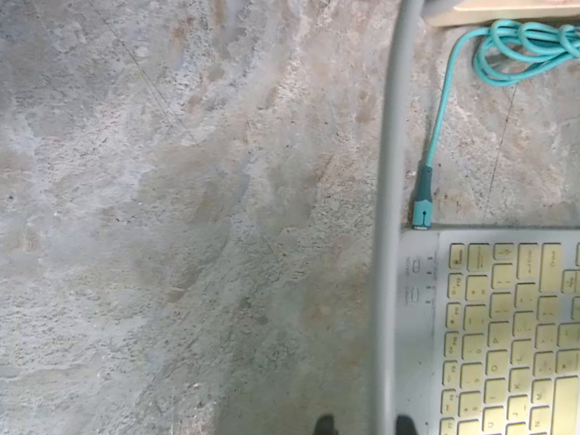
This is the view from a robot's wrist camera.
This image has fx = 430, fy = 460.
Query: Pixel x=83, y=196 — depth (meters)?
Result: 0.231 m
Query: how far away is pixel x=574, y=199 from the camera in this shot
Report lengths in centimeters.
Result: 25.4 cm
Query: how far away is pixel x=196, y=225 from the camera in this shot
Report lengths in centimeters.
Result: 23.7 cm
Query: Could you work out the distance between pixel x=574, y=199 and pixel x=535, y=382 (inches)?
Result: 4.5 in
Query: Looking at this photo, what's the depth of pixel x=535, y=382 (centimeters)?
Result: 26.4 cm
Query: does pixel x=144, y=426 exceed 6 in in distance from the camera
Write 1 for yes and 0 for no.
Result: 1
